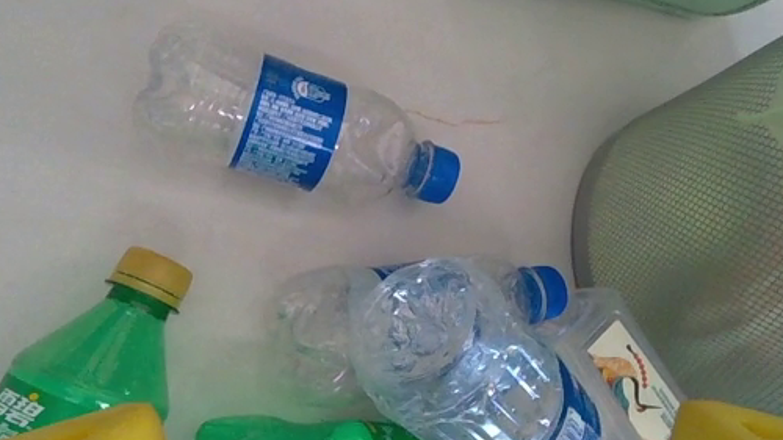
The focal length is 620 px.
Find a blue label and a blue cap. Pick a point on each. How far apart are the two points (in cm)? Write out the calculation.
Blue label: pixel (299, 105), depth ≈ 27.6 cm
Blue cap: pixel (434, 168), depth ≈ 31.6 cm
Offset in the image plane ≈ 6.7 cm
Depth offset = 31.6 - 27.6 = 4.0 cm
Distance = sqrt(offset in the image plane^2 + depth offset^2) = sqrt(6.7^2 + 4.0^2) = 7.8 cm
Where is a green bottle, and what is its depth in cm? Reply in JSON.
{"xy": [101, 362], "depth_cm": 23.0}
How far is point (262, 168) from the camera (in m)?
0.284
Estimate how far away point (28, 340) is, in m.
0.266
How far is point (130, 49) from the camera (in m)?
0.309
